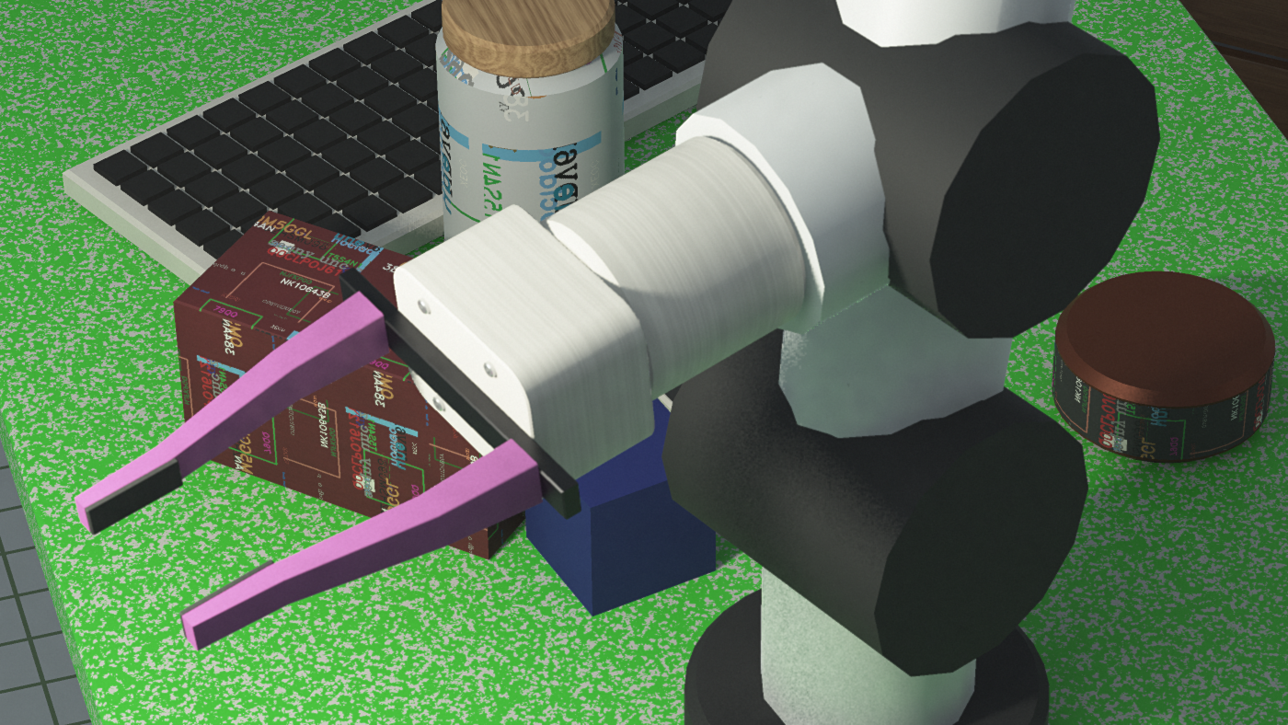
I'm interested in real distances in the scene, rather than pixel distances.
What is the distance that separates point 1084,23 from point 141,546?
52.2cm

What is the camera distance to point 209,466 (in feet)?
5.33

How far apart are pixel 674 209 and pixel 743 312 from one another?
0.04m

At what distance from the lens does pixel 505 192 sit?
1654mm

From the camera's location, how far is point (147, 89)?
1829 mm

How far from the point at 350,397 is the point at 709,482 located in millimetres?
207

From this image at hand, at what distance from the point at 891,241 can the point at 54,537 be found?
45.7cm

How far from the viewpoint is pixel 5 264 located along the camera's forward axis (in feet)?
5.68

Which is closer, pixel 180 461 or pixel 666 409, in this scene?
pixel 180 461

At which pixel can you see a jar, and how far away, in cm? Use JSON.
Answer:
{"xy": [527, 106], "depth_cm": 162.7}

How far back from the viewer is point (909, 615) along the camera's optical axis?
1.38m

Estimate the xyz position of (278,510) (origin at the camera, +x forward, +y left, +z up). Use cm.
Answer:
(160.5, 13.9, -5.6)

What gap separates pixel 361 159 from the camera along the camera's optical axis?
5.766ft

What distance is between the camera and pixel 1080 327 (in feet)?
5.36

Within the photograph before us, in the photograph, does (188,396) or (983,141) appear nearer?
(983,141)

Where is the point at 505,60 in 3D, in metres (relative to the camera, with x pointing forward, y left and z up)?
(1.619, 0.053, 0.116)

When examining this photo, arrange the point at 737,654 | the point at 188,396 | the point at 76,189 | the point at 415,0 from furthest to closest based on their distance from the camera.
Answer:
the point at 415,0 → the point at 76,189 → the point at 188,396 → the point at 737,654

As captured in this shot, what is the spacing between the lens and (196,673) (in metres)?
1.53
